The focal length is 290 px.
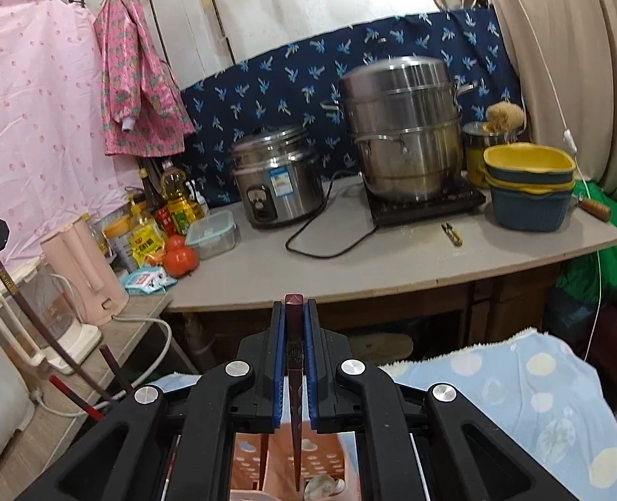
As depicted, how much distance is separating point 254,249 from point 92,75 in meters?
0.92

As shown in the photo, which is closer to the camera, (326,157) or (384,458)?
(384,458)

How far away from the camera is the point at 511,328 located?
2.173ft

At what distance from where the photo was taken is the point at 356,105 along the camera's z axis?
583 mm

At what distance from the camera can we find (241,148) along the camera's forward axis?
0.74 metres

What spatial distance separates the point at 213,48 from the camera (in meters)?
0.91

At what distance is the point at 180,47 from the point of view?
2.975 feet

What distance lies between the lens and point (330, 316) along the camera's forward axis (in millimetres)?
682

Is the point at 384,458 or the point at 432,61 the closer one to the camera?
the point at 384,458

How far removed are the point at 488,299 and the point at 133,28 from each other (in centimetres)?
141.2

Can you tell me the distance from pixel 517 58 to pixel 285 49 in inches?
29.16

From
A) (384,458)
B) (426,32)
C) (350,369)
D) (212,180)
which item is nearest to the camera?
(384,458)

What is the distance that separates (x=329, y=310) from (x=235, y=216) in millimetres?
538

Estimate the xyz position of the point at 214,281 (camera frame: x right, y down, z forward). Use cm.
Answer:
(-22.0, 7.3, 66.8)

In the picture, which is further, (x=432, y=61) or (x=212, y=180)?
(x=212, y=180)

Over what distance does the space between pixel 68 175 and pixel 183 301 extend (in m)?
0.61

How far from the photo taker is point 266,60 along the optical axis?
0.82m

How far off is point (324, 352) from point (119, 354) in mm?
541

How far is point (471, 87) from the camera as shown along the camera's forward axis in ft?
1.78

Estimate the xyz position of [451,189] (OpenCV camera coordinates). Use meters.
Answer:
(0.348, -0.145, 0.642)

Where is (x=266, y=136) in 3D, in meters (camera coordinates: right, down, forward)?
(-0.108, -0.300, 0.729)

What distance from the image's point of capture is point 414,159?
580 mm

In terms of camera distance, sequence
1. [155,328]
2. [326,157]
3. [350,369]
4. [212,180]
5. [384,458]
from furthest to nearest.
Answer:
[212,180] > [326,157] > [155,328] > [350,369] > [384,458]
